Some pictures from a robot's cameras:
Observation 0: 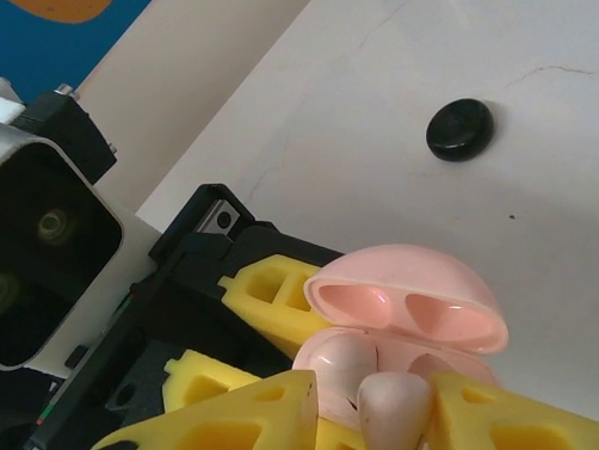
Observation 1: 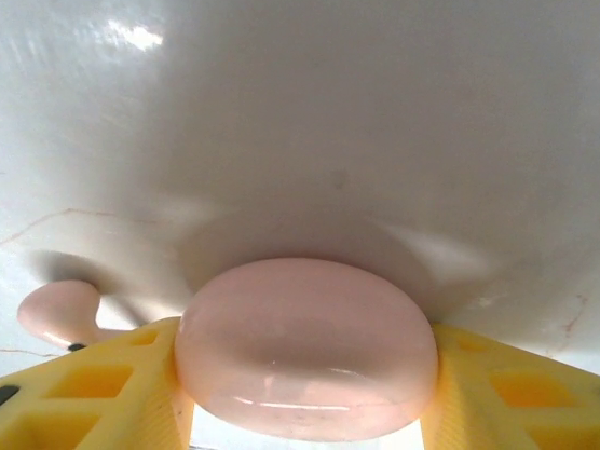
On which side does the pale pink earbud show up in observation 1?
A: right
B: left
B
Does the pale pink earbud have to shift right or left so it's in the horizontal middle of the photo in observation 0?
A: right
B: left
B
